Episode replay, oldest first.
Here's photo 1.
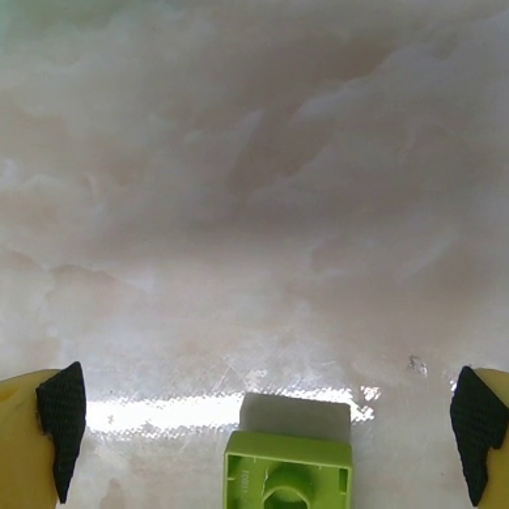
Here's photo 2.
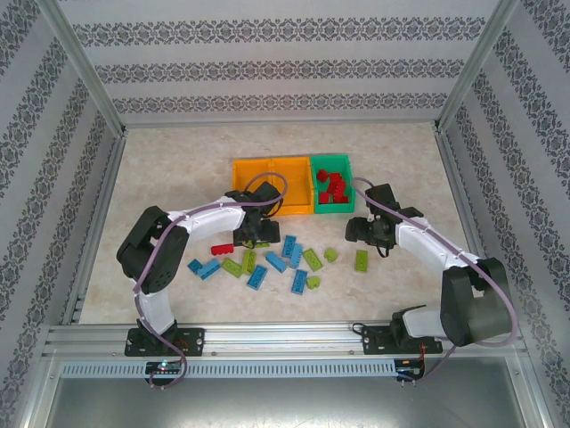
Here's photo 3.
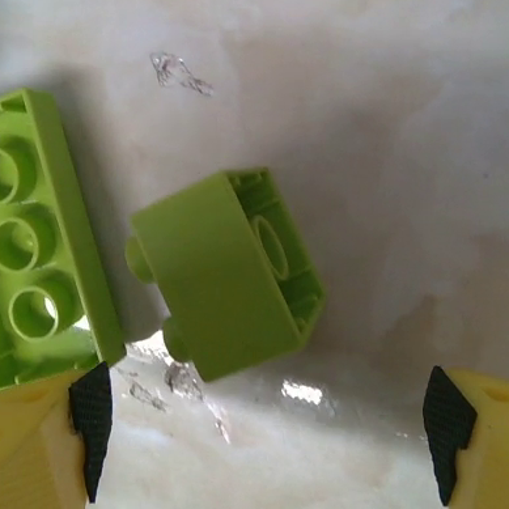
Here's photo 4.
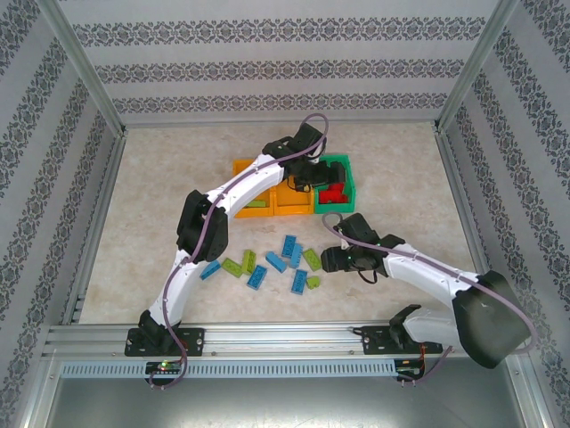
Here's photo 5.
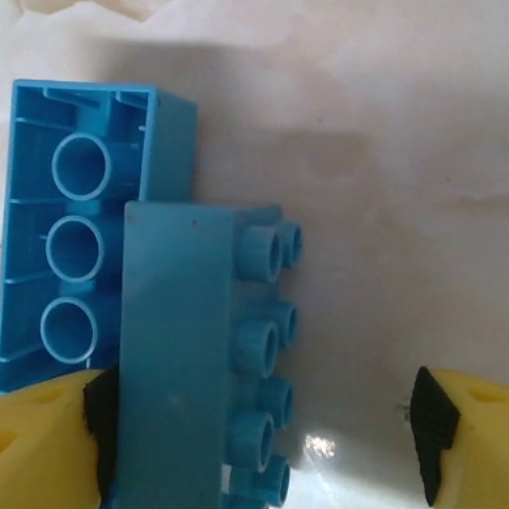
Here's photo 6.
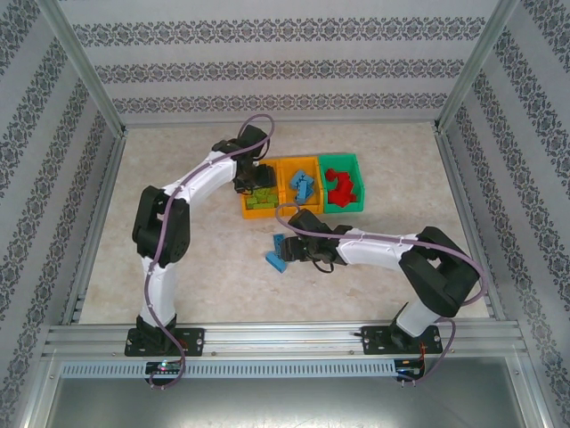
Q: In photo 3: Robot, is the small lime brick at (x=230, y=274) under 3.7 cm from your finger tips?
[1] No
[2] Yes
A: 2
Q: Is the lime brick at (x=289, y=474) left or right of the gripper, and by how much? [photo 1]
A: right by 0.6 cm
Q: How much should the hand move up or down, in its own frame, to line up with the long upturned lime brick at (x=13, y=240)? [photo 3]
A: up by 1.3 cm
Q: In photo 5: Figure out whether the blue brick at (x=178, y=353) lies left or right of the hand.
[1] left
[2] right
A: 1
